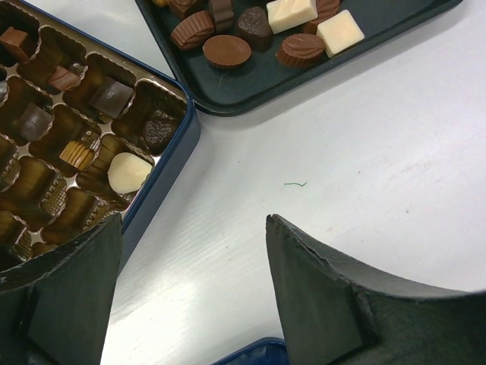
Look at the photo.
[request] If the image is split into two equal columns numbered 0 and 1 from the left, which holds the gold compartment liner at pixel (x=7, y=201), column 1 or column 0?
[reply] Column 0
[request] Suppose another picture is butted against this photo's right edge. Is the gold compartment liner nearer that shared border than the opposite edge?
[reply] No
